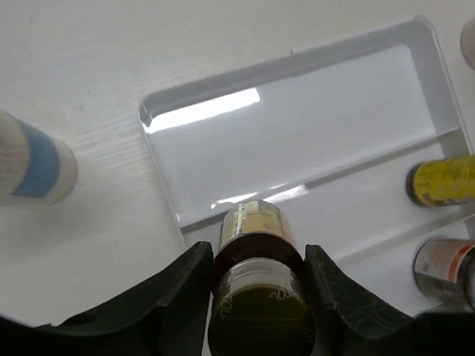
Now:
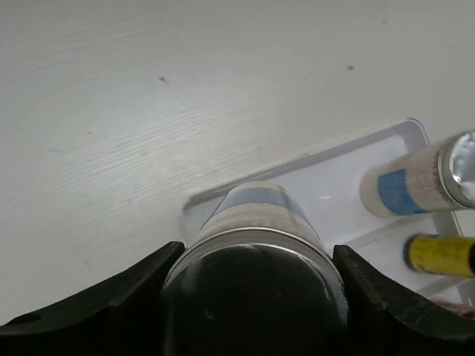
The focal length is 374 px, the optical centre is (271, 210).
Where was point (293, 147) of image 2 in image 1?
[279, 53]
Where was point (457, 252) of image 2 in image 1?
[472, 169]
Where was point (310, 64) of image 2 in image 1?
out of view
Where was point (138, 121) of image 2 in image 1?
[91, 9]
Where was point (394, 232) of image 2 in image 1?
[397, 162]
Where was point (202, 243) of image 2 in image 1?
moved
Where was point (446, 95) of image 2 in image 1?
[464, 2]
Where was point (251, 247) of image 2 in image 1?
moved
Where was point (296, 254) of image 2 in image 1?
moved
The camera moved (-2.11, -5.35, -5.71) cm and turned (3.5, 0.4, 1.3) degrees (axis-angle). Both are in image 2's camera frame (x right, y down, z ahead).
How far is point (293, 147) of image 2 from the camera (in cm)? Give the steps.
Match in image 1: (279, 53)
Lens distortion: small
With the camera's turn undone = (279, 53) rotated by (-3.5, -0.4, -1.3) degrees = (273, 79)
Parallax in y = 79 - 147 = -68 px
Pixels from centre = 79 - 210 = -131 px
Depth = (focal length * move down - pixels from centre * move ahead) / parallax = (374 * (-5.35) - (-131) * (-5.71)) / (-68) = (-2000.9 - 748.01) / (-68) = -2748.91 / (-68) = 40.4 cm
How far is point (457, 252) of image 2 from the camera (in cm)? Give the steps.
Match in image 1: (472, 169)
Lens distortion: small
With the camera's turn undone = (472, 169) rotated by (-3.5, -0.4, -1.3) degrees = (467, 188)
Parallax in y = 188 - 252 = -64 px
Pixels from centre = 188 - 210 = -22 px
Depth = (focal length * move down - pixels from centre * move ahead) / parallax = (374 * (-5.35) - (-22) * (-5.71)) / (-64) = (-2000.9 - 125.62) / (-64) = -2126.52 / (-64) = 33.2 cm
